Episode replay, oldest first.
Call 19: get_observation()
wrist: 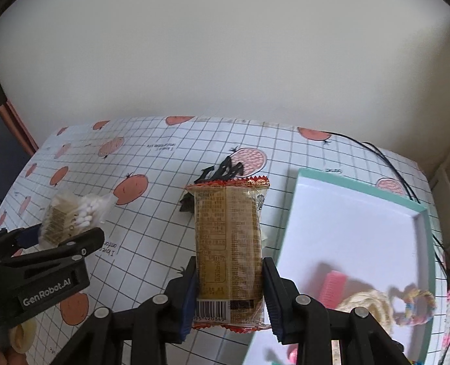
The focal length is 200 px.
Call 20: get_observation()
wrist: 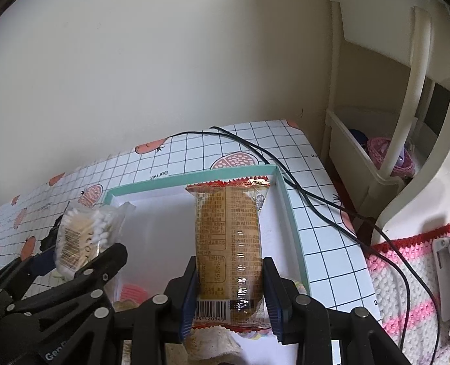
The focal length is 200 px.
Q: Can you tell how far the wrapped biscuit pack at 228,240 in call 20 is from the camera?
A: 105mm.
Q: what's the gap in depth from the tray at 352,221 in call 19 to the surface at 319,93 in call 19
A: 112mm.
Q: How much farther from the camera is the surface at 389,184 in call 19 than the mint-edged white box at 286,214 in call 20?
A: 60mm.
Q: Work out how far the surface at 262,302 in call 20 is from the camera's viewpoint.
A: 91mm.
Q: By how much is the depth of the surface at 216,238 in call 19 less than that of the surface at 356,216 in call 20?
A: 71mm.
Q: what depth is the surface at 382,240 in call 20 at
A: 155mm.
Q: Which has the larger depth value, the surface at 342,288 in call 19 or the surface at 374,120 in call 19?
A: The surface at 374,120 in call 19.
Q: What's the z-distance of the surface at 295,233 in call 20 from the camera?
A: 168mm.
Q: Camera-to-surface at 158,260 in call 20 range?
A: 195mm.
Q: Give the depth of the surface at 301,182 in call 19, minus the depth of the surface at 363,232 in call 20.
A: 84mm.
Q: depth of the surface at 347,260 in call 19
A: 194mm.
